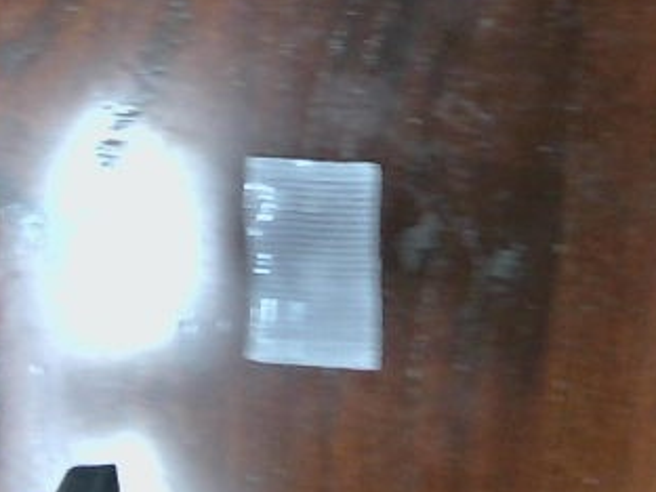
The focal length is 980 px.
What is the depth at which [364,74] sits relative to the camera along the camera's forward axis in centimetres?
23.6

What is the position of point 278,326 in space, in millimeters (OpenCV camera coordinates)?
(-12, 20, 246)

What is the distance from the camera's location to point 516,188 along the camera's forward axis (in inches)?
9.46

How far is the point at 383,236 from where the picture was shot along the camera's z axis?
243mm

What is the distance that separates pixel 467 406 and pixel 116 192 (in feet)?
0.337

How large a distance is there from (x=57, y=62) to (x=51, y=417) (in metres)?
0.090

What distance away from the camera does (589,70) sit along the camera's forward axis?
0.235 m

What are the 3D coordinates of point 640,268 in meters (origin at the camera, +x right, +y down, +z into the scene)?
(0.077, 0.005, 0.243)

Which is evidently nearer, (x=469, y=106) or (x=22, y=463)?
(x=469, y=106)

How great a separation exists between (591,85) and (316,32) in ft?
0.222

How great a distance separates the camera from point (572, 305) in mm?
246

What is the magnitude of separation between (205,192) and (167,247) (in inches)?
0.66

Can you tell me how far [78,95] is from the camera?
0.237 meters

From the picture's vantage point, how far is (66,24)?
23.3 cm

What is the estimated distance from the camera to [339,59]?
0.771ft

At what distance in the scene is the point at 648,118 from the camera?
23.6 centimetres

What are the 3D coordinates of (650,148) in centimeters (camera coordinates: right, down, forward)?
(7.8, -2.4, 23.8)

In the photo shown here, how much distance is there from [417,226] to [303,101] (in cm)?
4.1

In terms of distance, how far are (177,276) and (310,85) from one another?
2.27 inches

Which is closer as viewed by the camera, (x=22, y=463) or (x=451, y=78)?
(x=451, y=78)
